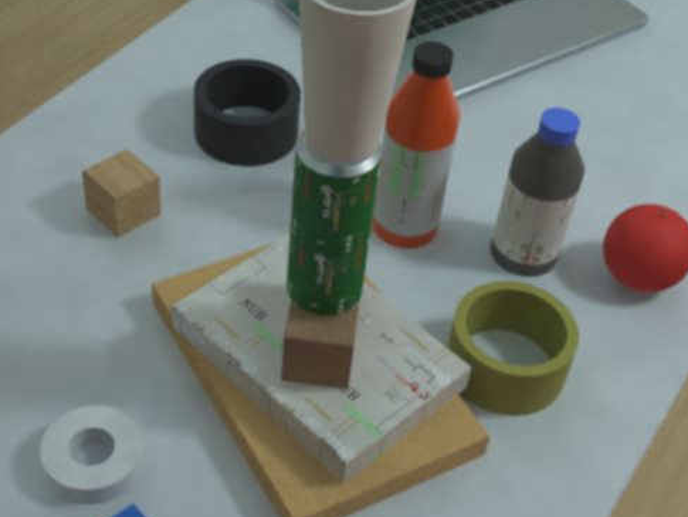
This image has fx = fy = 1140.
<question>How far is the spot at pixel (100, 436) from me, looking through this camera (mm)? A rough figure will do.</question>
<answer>The spot at pixel (100, 436) lies at roughly 796mm from the camera.</answer>
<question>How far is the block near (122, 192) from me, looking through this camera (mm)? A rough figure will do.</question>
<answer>The block near (122, 192) lies at roughly 920mm from the camera.</answer>
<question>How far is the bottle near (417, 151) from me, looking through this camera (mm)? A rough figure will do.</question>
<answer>The bottle near (417, 151) lies at roughly 890mm from the camera.</answer>
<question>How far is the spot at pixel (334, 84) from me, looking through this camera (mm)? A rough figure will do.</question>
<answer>The spot at pixel (334, 84) lies at roughly 637mm from the camera.</answer>
